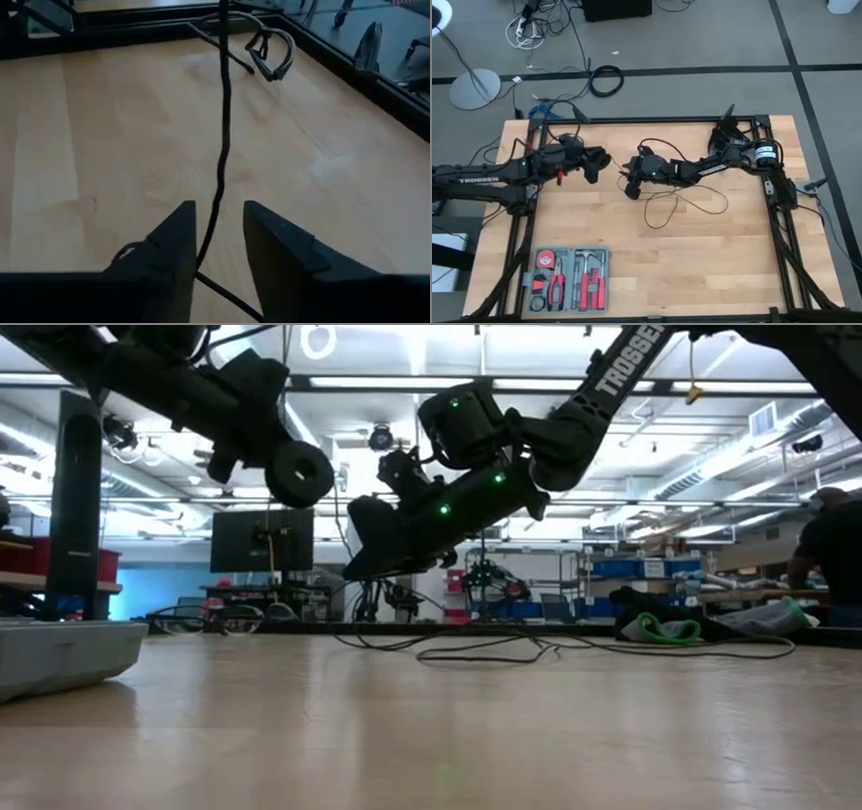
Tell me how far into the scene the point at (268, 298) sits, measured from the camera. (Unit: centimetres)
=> about 8 cm
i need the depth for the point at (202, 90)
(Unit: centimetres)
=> about 31 cm
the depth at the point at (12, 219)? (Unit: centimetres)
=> about 18 cm
